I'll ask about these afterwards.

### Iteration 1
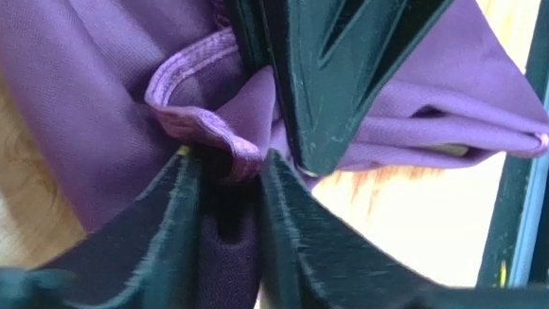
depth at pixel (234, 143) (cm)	13.9

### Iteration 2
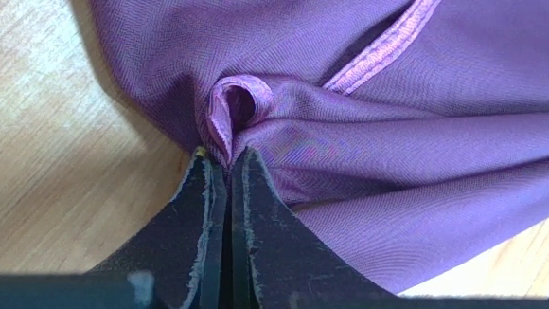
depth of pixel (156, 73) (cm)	13.6
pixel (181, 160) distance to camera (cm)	15.1
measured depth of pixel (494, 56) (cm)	20.2
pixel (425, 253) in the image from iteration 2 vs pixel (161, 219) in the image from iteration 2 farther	pixel (425, 253) in the image from iteration 2
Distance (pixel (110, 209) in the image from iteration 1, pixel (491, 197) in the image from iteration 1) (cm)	17.8

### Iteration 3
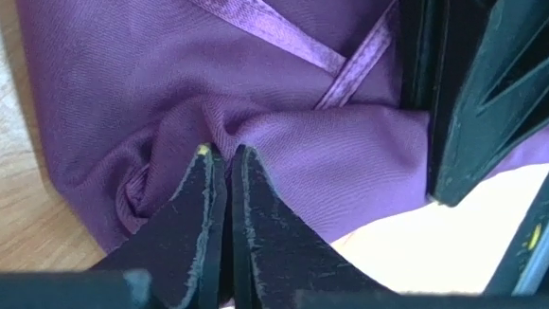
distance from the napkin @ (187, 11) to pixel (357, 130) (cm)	5.9
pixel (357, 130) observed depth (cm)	18.0
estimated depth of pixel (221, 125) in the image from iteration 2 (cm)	14.1

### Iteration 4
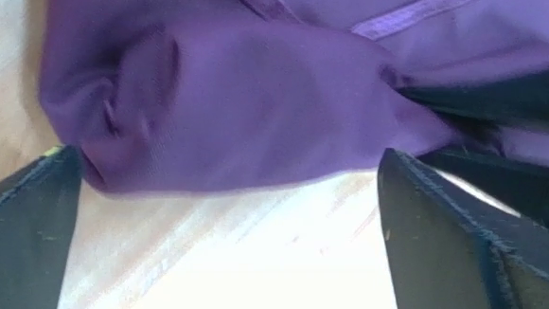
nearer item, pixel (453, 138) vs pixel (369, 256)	pixel (453, 138)
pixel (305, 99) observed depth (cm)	17.6
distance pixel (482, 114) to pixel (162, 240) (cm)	10.7
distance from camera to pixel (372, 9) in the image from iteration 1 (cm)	16.7
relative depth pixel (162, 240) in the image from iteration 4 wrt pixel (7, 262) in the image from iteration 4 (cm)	9.9
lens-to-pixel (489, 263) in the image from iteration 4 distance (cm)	9.0
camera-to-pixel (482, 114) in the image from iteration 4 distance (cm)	19.2
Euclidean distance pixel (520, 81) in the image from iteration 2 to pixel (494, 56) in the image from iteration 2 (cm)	1.6
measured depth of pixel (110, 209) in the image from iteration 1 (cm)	15.2
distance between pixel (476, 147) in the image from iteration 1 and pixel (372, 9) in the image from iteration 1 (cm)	10.6
